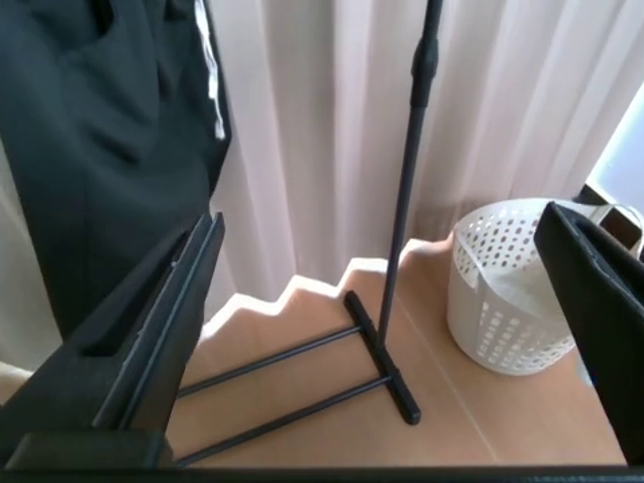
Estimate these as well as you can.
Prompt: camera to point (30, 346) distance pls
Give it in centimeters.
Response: around 104.8 centimetres

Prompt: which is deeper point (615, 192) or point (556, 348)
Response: point (615, 192)

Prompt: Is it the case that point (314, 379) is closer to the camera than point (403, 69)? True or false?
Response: false

